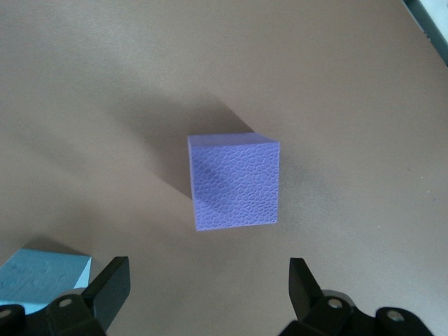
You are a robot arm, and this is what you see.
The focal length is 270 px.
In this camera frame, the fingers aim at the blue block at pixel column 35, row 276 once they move down.
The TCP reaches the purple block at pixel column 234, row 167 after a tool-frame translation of 16mm to the right, 62mm up and 28mm forward.
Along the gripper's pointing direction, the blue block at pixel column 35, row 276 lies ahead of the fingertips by 40mm.
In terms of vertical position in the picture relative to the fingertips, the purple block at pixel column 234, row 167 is further up.
